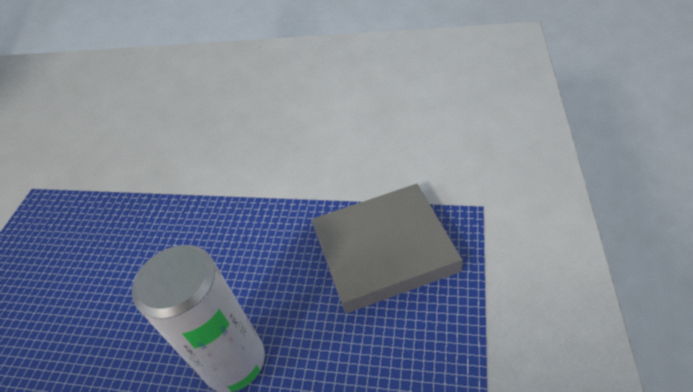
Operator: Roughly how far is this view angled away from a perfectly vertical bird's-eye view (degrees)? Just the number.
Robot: 41
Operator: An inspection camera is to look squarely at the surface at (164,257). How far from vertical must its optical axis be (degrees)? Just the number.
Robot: 0
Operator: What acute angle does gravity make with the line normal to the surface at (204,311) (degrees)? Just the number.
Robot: 90
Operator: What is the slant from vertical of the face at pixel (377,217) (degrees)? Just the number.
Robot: 90
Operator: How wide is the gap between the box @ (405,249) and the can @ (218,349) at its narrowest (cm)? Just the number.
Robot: 7.3
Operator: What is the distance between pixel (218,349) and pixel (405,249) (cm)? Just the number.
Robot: 17.9
